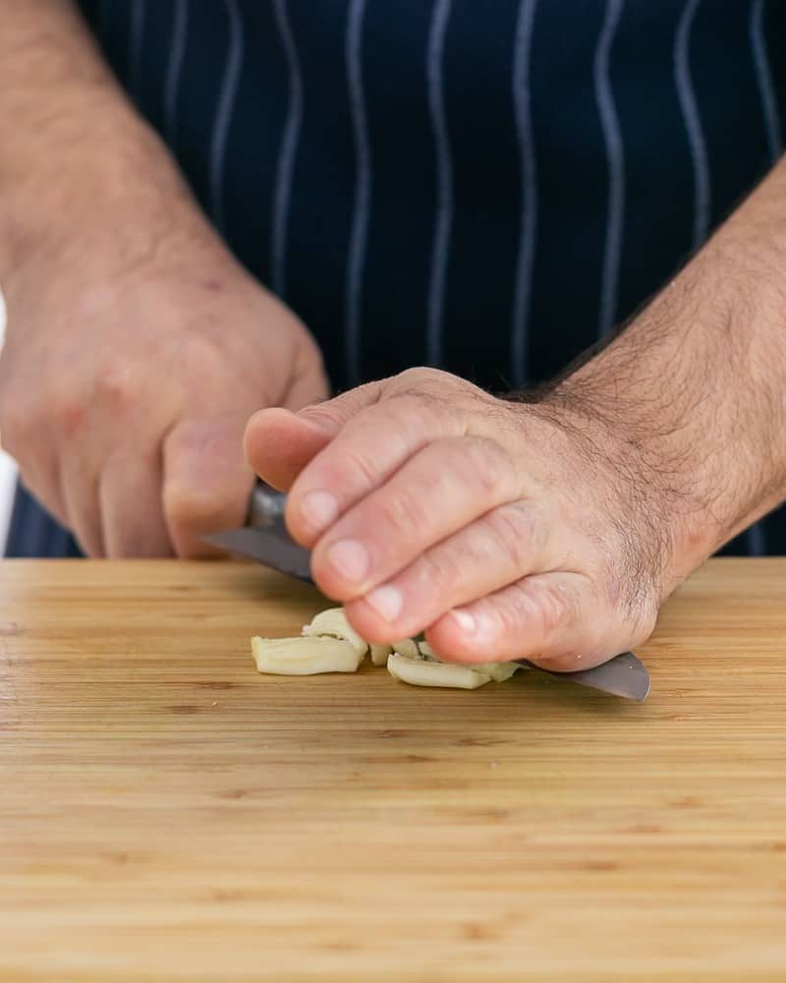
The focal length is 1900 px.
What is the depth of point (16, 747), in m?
0.540
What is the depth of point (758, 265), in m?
0.662
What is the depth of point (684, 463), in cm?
61.8
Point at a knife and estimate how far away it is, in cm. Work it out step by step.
Pixel: (299, 564)
Edge pixels: (204, 537), (648, 690)
Size in the image = √((648 - 204)² + (690 - 537)²) = 470 px
True size ≈ 16.8 cm
Depth = focal length · true size / size in the image = 1900 · 16.8 / 470 = 67.9 cm
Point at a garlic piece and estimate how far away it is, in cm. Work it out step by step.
Pixel: (305, 656)
Edge pixels: (253, 654), (363, 657)
Size in the image = √((363 - 253)² + (657 - 654)²) = 110 px
True size ≈ 3.4 cm
Depth = focal length · true size / size in the image = 1900 · 3.4 / 110 = 58.7 cm
